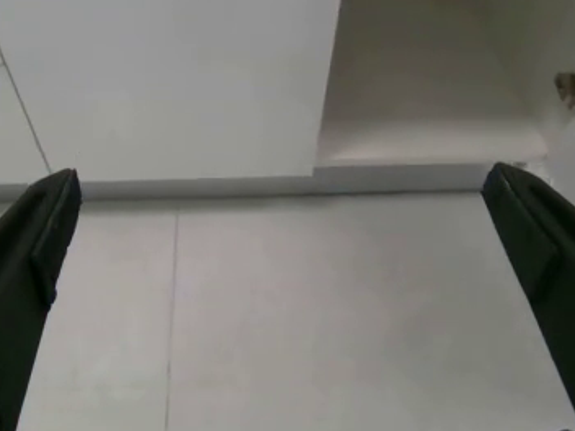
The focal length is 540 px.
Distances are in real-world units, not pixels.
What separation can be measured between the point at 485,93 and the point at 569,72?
0.140 metres

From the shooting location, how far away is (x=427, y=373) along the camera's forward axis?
2.325ft

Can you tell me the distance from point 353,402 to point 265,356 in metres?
0.126

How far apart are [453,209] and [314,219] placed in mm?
228

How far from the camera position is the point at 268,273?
0.783 metres

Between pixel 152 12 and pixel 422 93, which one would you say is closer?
pixel 152 12

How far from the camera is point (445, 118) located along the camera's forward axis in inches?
32.73

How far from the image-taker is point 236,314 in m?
0.739

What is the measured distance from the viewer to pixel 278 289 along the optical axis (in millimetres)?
769

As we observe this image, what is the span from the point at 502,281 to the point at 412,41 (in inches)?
17.63

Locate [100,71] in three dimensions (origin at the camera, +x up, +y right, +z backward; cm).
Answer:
(16.2, -21.1, -58.1)

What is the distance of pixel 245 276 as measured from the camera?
0.778 m

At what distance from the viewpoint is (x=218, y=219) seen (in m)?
0.839

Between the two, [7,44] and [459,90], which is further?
[459,90]

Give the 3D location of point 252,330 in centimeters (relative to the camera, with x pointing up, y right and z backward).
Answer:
(-15.8, -4.9, -72.6)

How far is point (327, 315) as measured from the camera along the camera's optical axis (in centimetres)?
74.9

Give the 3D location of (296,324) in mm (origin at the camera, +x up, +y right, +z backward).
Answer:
(-150, 11, -736)

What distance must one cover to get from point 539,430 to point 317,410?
0.276 meters

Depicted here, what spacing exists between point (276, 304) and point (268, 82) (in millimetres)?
310

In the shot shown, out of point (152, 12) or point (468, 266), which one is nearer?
point (152, 12)

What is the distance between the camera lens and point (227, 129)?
67.8 cm
